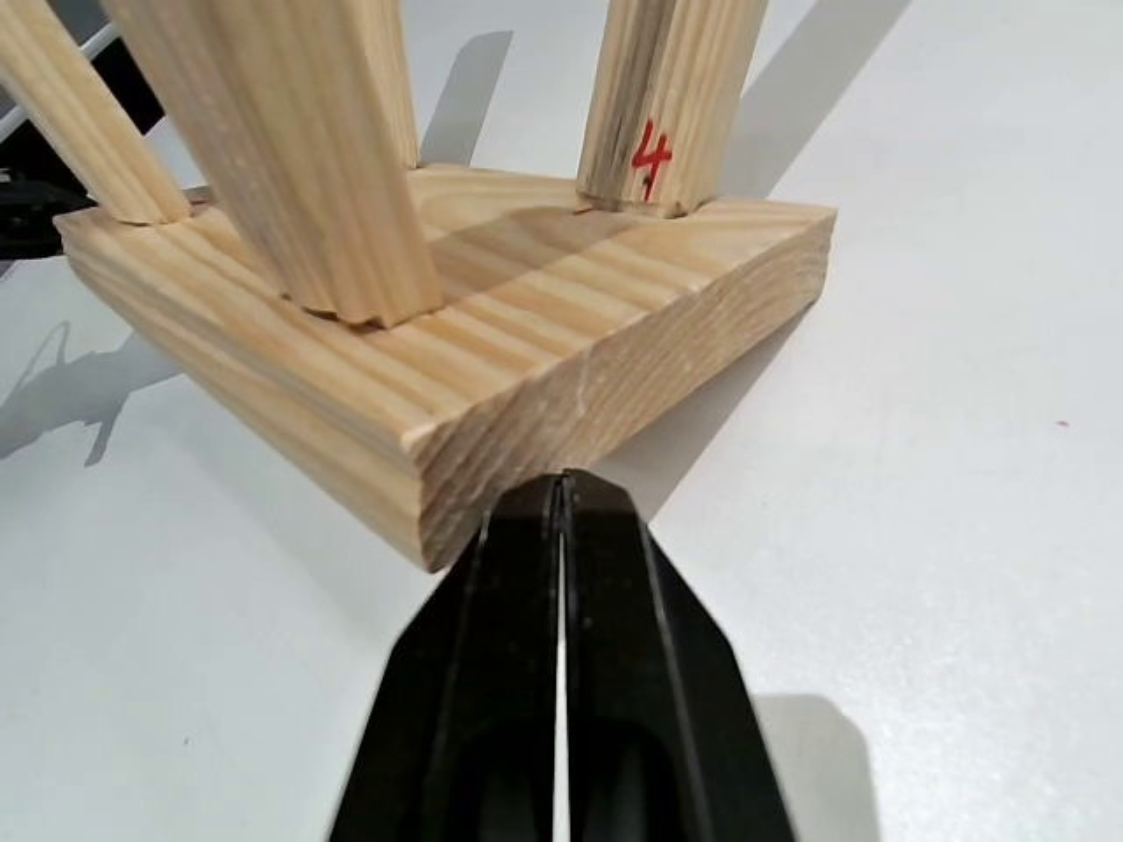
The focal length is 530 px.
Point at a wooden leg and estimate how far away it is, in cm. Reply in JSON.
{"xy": [676, 57], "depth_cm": 13.0}
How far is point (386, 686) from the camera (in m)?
0.061
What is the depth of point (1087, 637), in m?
0.097
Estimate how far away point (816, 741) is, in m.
0.104
